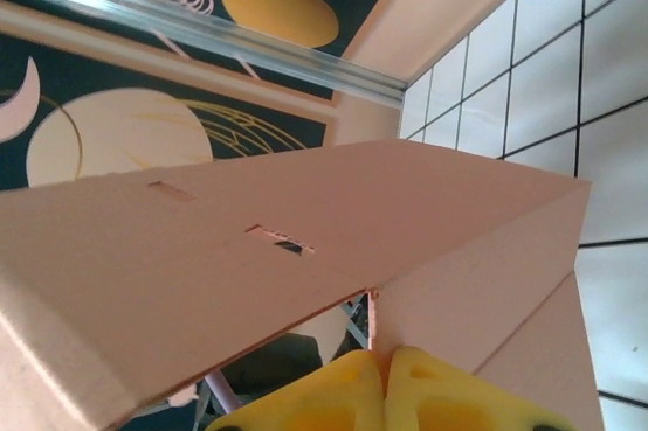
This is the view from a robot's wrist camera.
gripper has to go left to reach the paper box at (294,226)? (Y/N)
Y

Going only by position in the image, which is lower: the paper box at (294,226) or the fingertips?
In the image, the fingertips appear lower than the paper box at (294,226).

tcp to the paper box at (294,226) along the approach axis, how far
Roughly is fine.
The paper box at (294,226) is 3 centimetres ahead.

